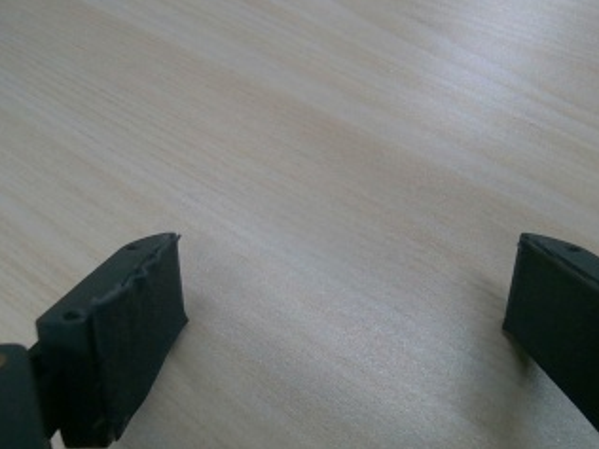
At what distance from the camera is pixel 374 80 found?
145mm

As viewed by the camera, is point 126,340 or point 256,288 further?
point 256,288

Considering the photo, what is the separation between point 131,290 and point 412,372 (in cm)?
6.9

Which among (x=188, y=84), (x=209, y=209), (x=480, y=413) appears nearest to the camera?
(x=480, y=413)

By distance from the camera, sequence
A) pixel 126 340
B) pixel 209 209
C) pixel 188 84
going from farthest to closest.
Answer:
pixel 188 84, pixel 209 209, pixel 126 340

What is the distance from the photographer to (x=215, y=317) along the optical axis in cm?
10.7

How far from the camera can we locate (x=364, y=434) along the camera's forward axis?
94 millimetres

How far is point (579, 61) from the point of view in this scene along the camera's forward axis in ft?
0.489

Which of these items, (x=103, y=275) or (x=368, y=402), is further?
(x=368, y=402)

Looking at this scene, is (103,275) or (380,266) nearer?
(103,275)

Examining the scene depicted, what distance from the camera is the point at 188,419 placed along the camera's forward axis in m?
0.096

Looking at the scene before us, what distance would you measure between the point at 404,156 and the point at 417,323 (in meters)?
0.053

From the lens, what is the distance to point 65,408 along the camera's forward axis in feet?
0.203

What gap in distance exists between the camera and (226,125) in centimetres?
13.6

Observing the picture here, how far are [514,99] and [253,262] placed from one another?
0.106 meters

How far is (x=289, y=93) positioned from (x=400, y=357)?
0.305 ft

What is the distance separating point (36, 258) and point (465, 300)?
4.64 inches

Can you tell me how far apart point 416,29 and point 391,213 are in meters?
0.083

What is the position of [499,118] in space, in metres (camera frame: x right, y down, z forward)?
(0.067, -0.036, 0.137)

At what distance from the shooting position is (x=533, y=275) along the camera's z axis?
8.0 centimetres

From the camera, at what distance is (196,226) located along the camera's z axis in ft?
0.392

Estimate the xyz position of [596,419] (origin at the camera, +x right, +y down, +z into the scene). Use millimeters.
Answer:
(49, 32, 67)

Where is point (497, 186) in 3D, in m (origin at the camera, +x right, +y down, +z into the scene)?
(0.061, -0.012, 0.125)
